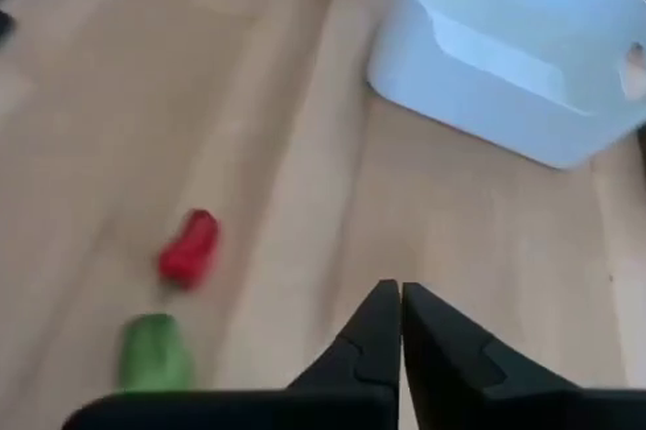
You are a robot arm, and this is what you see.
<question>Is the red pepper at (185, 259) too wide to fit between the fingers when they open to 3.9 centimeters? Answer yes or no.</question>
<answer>no</answer>
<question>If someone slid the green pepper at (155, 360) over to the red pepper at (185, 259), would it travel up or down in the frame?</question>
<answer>up</answer>
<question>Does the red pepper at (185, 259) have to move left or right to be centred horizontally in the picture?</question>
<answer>right</answer>
